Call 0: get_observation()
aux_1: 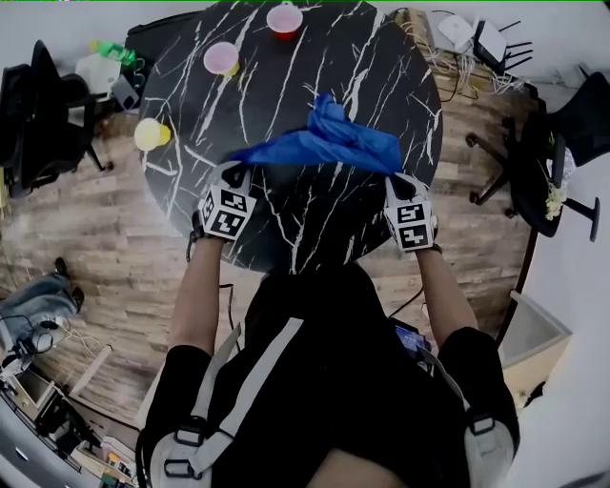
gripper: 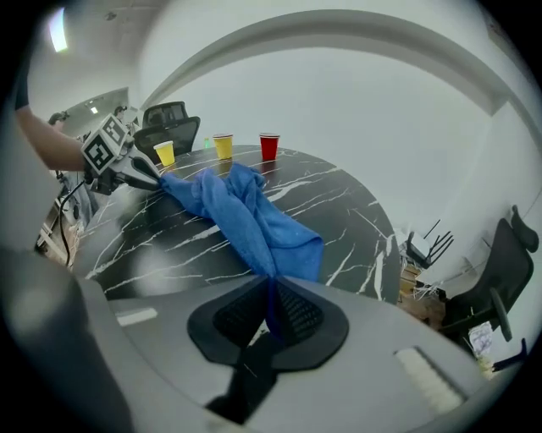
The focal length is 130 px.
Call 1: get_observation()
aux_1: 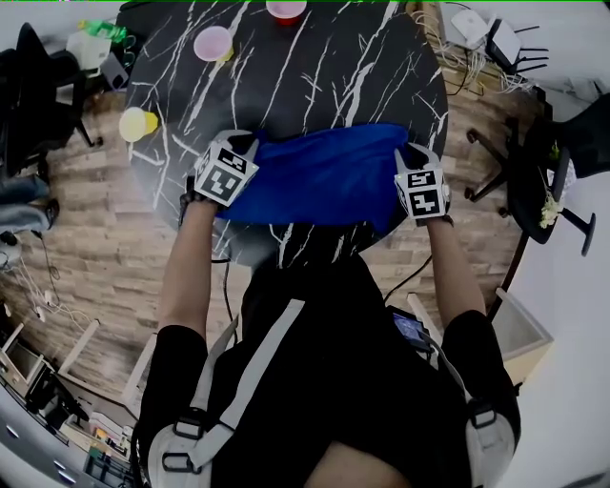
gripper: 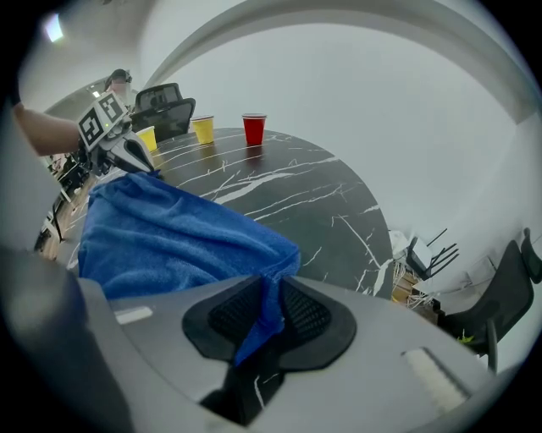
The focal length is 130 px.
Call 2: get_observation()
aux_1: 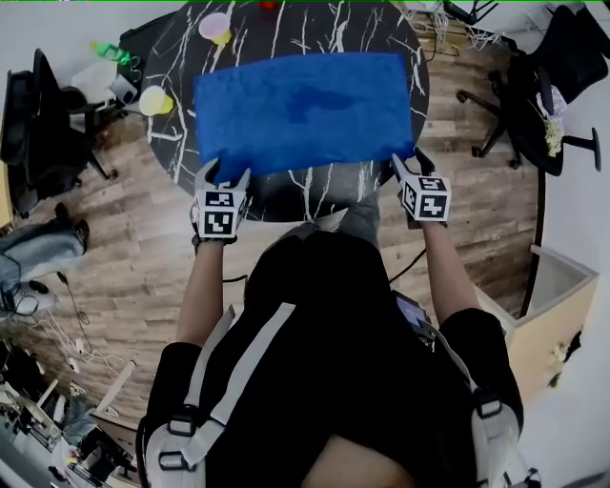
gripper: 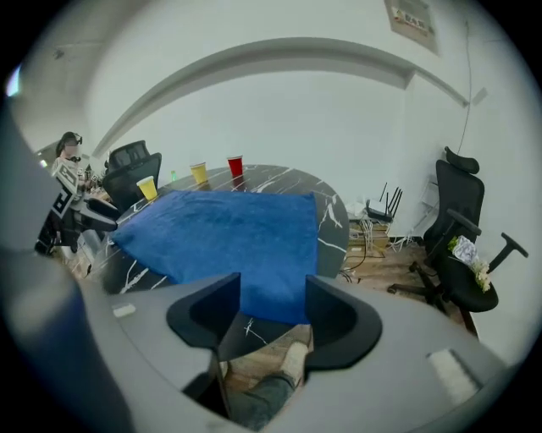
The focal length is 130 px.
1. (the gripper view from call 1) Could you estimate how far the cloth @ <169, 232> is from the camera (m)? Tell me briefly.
It's roughly 0.128 m from the lens.
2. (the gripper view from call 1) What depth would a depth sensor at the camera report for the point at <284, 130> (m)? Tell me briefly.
The point at <284, 130> sits about 0.733 m away.
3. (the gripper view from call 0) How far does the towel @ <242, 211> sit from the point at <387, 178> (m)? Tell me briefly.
Roughly 0.868 m in a straight line.
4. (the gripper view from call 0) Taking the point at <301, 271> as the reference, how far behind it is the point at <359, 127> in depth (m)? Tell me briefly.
It's 0.409 m deeper.
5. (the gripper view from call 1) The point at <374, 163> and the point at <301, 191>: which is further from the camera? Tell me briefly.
The point at <374, 163> is more distant.
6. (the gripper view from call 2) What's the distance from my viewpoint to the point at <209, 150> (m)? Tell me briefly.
I'd say 0.973 m.
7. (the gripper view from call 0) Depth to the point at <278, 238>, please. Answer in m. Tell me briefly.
Somewhere near 0.151 m.
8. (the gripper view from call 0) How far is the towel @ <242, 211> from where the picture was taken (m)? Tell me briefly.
About 0.154 m.
